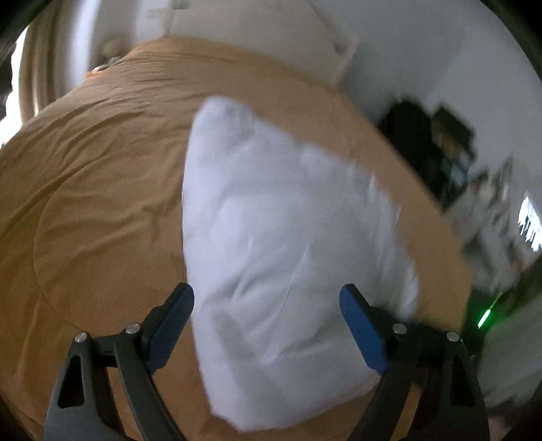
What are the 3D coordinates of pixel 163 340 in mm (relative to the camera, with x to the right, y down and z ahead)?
(-43, 48, 70)

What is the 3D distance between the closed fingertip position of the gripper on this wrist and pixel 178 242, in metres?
0.138

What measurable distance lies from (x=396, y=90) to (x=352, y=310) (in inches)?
87.26

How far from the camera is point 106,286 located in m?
0.163

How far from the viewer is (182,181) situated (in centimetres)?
26.8

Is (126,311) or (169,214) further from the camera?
(169,214)

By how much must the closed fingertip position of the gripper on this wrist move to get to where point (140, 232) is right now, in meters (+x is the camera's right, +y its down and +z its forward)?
(-0.148, -0.026, 0.080)

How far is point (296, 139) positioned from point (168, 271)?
0.438 meters

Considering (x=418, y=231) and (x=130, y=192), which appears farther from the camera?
(x=418, y=231)

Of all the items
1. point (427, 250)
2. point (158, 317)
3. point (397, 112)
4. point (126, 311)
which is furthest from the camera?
point (397, 112)

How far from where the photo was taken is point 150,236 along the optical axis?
0.699 ft

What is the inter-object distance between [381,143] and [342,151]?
0.397 metres

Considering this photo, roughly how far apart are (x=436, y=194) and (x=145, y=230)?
183.2 cm

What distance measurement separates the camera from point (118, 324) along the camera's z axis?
147 mm

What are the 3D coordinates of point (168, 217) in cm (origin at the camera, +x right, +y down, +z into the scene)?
(-11.9, -1.0, 23.3)

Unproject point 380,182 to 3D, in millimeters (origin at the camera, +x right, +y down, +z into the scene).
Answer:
(338, -126, 540)

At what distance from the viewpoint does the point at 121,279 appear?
17.6cm

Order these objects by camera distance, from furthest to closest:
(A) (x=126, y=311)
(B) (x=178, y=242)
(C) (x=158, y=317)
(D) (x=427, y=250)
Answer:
(D) (x=427, y=250), (B) (x=178, y=242), (A) (x=126, y=311), (C) (x=158, y=317)

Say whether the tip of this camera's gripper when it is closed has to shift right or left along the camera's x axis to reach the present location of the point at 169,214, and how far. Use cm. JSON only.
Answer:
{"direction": "left", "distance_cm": 11.9}

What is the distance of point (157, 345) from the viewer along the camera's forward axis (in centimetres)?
6.4

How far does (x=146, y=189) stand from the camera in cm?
24.3

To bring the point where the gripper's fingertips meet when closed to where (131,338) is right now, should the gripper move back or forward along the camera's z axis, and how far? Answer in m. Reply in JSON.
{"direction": "back", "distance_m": 0.072}

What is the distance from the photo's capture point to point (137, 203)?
0.228 meters

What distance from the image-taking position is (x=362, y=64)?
122.9cm

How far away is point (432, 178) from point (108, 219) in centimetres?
191.2

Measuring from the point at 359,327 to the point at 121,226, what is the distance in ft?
0.834
